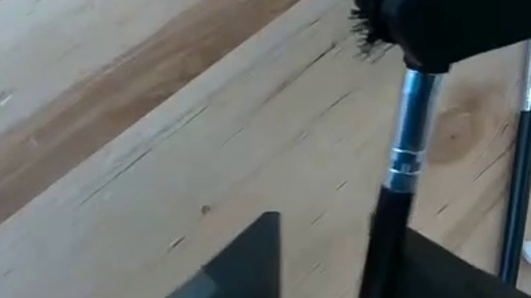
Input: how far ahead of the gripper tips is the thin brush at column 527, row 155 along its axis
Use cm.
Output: That'd be 4.9 cm.
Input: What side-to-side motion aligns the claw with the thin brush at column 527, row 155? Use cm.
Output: Estimate: 7.3 cm to the right.
